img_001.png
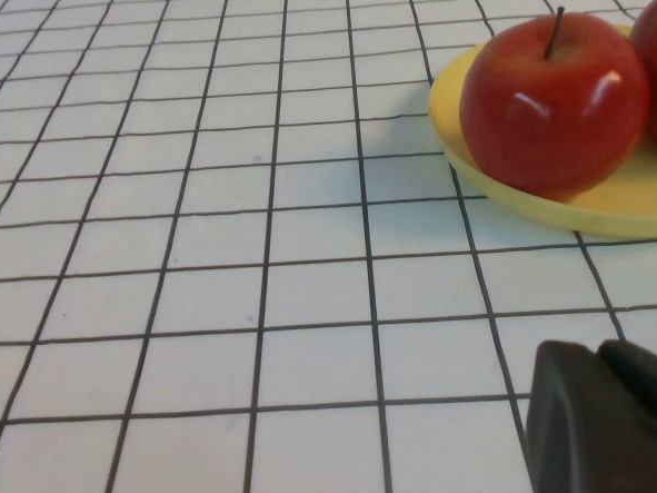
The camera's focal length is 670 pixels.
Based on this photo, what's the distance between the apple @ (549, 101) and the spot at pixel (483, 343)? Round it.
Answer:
Approx. 10 centimetres
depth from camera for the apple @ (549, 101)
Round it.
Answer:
Approx. 28 centimetres
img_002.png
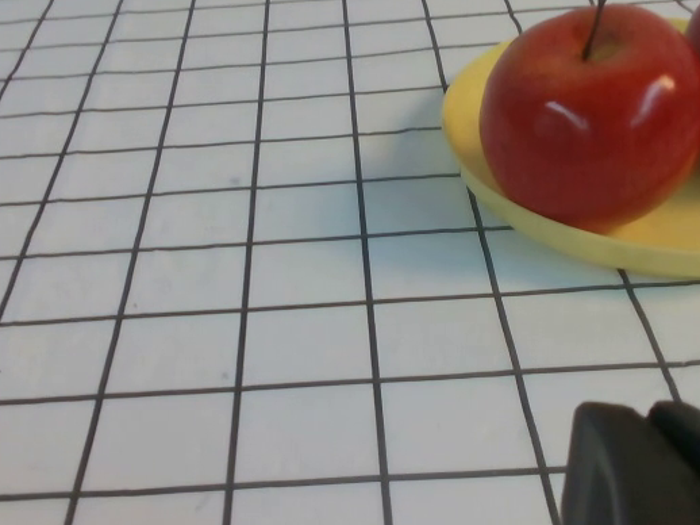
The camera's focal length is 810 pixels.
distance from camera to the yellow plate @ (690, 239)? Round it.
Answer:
Approx. 33 centimetres
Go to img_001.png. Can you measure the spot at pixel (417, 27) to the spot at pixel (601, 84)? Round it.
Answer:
Approx. 23 centimetres
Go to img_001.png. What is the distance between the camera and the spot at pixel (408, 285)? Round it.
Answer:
Approx. 30 centimetres
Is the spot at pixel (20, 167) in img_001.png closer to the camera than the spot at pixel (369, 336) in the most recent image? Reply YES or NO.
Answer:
NO
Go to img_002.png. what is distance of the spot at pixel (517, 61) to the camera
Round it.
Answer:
Approx. 31 centimetres
